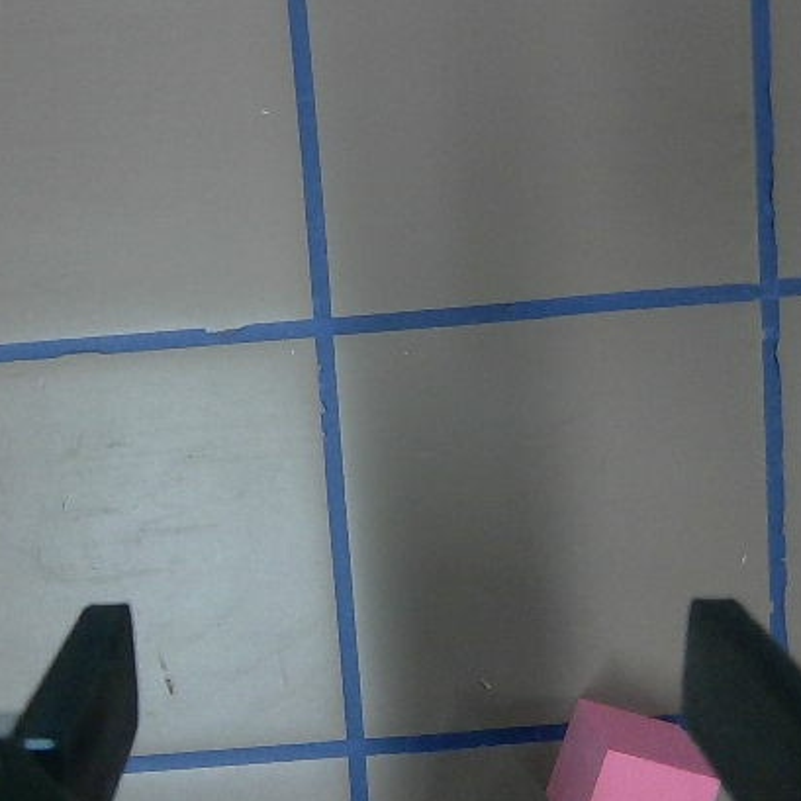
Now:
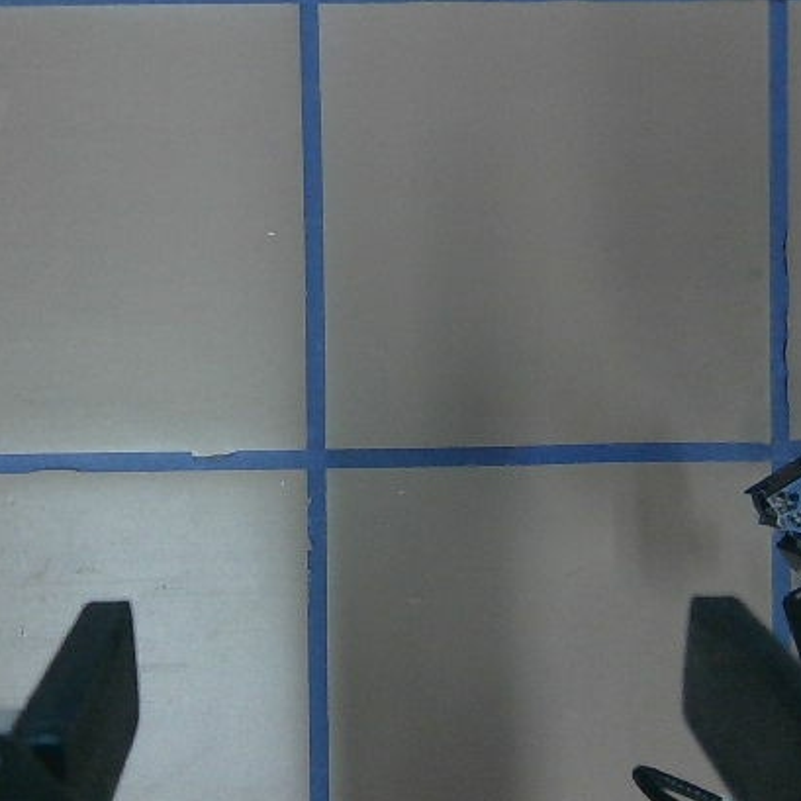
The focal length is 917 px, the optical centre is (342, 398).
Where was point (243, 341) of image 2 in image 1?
[246, 219]
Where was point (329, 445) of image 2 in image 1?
[335, 313]
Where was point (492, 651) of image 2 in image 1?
[500, 496]
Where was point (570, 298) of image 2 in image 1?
[559, 155]
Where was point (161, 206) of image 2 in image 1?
[157, 92]
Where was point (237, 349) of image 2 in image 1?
[241, 227]
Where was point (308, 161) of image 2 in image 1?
[296, 37]
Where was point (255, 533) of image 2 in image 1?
[271, 400]
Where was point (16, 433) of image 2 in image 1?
[40, 321]
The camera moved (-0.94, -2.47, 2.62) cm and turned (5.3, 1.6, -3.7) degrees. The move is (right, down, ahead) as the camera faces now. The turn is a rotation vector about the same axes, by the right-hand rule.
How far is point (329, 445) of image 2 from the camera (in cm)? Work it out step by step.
Match in image 1: (335, 313)
Lens distortion: small
With the camera's turn undone = (335, 313) rotated by (-5.3, -1.6, 3.7) degrees = (312, 397)
Disparity in y = 397 - 445 = -48 px
Pixels from centre = 397 - 398 = -1 px
Depth = (focal length * move down - pixels from centre * move ahead) / disparity = (917 * (-2.47) - (-1) * 2.62) / (-48) = (-2264.99 - (-2.62)) / (-48) = -2262.37 / (-48) = 47.1 cm
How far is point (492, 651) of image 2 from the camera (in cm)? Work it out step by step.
Match in image 1: (500, 496)
Lens distortion: small
With the camera's turn undone = (500, 496) rotated by (-5.3, -1.6, 3.7) degrees = (466, 592)
Disparity in y = 592 - 651 = -59 px
Pixels from centre = 592 - 398 = 194 px
Depth = (focal length * move down - pixels from centre * move ahead) / disparity = (917 * (-2.47) - 194 * 2.62) / (-59) = (-2264.99 - 508.28) / (-59) = -2773.27 / (-59) = 47.0 cm
